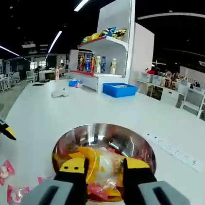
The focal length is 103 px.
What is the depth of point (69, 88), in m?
1.028
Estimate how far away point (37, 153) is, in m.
0.236
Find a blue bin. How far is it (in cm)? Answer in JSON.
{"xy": [119, 89], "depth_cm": 81.1}
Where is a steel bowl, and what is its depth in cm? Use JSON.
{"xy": [140, 147], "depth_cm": 21.2}
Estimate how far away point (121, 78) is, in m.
1.042
